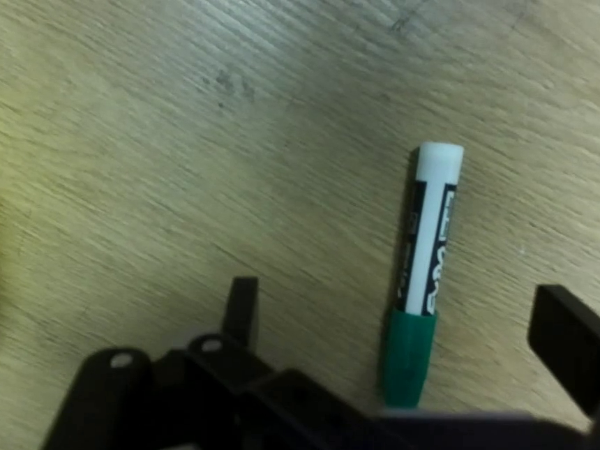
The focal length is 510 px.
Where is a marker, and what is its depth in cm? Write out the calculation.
Pixel: (413, 316)
Edges: (401, 272), (440, 278)
Apparent span = √((440 - 401)² + (278 - 272)²) = 39 px
True span ≈ 1.8 cm
Distance = focal length × true span / apparent span = 510 × 1.8 / 39 = 23.5 cm
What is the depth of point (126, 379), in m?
0.102
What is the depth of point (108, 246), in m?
0.236
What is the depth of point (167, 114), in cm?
22.8
